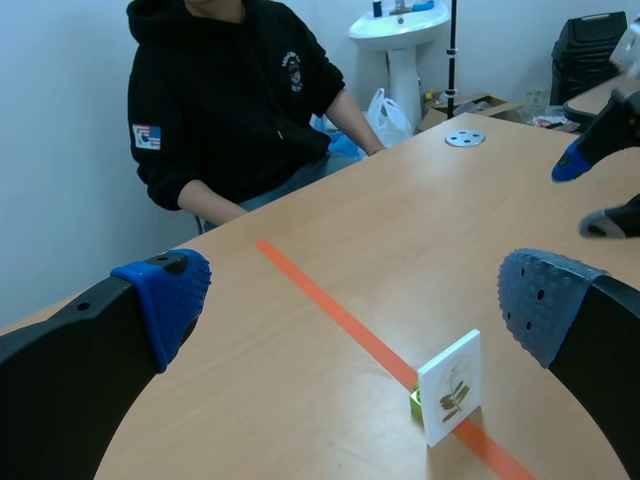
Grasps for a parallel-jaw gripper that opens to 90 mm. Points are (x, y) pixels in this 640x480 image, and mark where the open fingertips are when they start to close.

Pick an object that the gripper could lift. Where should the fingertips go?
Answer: [[404, 406], [488, 349]]

